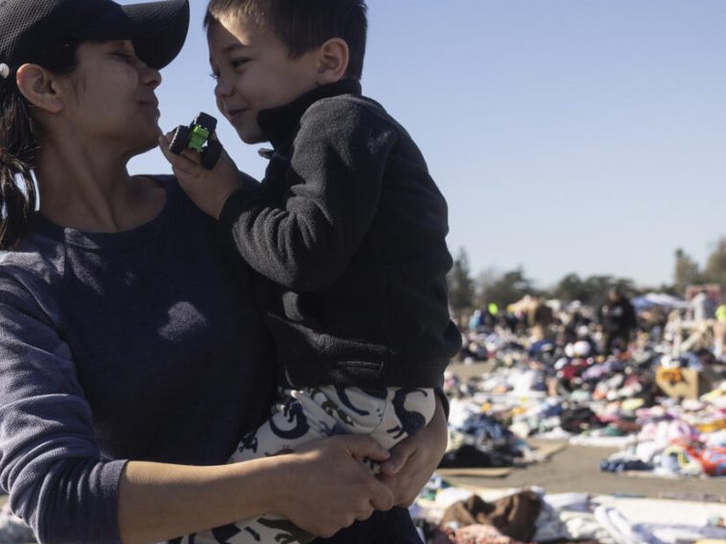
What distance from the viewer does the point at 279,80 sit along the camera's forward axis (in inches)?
78.8

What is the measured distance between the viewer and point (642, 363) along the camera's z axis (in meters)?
18.8

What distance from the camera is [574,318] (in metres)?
36.4

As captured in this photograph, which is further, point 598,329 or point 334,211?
point 598,329

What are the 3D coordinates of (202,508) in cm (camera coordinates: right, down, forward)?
(-23, 33, 147)

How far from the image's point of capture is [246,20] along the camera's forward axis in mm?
2005

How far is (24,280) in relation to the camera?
1639 millimetres

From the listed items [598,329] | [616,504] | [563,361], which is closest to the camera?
[616,504]

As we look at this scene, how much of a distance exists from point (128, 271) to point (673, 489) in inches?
323

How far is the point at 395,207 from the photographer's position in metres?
1.76

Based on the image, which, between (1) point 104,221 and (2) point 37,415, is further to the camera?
(1) point 104,221

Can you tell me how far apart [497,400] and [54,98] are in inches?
609

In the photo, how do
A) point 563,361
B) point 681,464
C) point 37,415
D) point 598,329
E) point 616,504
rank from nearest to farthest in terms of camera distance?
point 37,415, point 616,504, point 681,464, point 563,361, point 598,329

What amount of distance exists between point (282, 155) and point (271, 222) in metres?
0.23

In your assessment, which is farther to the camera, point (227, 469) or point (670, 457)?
point (670, 457)

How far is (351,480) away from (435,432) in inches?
13.2

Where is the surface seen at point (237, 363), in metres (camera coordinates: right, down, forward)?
(-0.21, 0.15, 1.73)

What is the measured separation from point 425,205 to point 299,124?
267 millimetres

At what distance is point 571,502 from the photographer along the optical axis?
310 inches

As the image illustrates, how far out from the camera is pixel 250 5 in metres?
2.00

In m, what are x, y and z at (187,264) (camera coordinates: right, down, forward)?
(-0.30, -0.01, 1.77)

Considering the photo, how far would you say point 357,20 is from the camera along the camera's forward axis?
6.90ft

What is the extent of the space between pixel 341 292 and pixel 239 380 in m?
0.22
